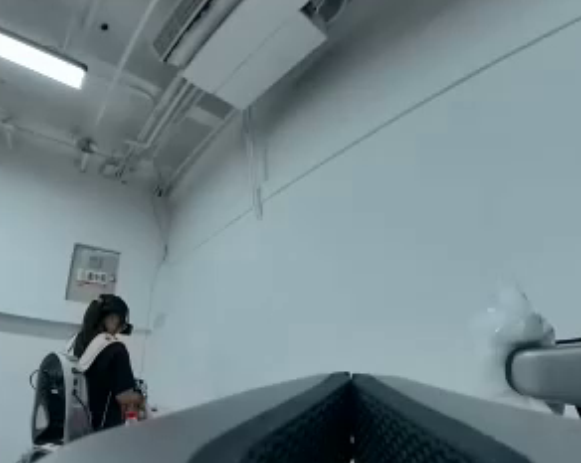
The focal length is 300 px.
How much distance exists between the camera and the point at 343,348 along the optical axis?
1.290 metres

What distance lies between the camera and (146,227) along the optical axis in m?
3.275

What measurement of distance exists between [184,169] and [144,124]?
61.2 centimetres

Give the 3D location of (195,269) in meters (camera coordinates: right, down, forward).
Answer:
(-0.811, 0.321, 2.578)

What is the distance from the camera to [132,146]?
281.1 centimetres

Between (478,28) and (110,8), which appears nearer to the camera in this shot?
(478,28)

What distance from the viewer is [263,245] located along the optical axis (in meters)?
1.920

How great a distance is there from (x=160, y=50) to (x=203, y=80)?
0.346 m

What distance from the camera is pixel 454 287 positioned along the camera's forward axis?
98.4 cm

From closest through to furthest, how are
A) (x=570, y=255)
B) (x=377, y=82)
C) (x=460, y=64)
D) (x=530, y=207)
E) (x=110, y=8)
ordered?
(x=570, y=255)
(x=530, y=207)
(x=460, y=64)
(x=377, y=82)
(x=110, y=8)

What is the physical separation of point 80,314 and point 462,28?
3.629m

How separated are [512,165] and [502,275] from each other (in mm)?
417

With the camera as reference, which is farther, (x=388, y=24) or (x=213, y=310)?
(x=213, y=310)

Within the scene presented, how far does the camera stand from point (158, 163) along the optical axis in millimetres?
3175

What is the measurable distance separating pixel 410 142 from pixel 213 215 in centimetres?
177.5

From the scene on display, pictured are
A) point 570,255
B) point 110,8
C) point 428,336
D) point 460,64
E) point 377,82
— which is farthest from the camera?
point 110,8

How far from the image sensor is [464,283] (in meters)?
0.958

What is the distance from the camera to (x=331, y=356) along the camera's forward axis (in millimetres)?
1329

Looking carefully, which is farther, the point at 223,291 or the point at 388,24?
the point at 223,291

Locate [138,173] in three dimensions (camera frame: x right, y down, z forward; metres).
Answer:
(-1.681, -0.618, 3.207)

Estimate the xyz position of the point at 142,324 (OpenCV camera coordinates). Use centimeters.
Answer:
(-150.8, 92.8, 291.5)

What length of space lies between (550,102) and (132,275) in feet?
11.601

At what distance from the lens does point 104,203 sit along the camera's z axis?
3037mm
